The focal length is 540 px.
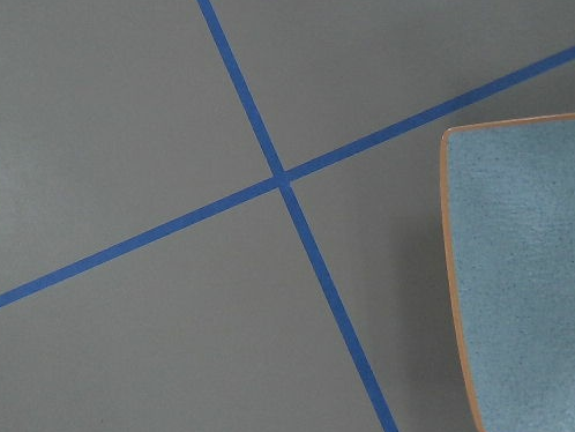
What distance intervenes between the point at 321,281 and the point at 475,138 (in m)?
0.16

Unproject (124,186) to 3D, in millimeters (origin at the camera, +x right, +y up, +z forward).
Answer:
(-140, 25, 452)

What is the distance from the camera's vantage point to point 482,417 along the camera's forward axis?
0.35 meters

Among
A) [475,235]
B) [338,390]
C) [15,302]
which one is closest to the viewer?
[475,235]

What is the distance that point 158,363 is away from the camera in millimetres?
429

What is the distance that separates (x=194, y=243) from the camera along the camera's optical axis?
0.44 metres

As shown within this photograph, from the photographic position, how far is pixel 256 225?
17.29 inches

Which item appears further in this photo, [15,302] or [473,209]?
[15,302]

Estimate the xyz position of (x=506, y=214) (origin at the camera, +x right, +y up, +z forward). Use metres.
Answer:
(0.150, 0.001, 0.376)

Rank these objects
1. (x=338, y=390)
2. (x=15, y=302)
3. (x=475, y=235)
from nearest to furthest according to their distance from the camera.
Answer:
(x=475, y=235), (x=338, y=390), (x=15, y=302)

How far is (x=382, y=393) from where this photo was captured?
41.4 centimetres

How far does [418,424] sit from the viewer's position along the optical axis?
409 mm

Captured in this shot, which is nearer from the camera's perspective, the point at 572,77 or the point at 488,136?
the point at 488,136

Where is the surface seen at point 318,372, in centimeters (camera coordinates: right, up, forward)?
(2.3, -12.1, 41.9)

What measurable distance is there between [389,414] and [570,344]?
0.14 meters

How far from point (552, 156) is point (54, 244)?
0.39m

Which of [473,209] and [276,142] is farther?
[276,142]

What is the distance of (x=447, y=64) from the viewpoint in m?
0.45

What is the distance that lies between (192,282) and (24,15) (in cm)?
29.4

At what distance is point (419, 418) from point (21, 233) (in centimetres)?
35.8

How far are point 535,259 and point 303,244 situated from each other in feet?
0.55

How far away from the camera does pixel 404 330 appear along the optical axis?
1.376 ft

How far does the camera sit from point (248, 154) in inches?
17.63
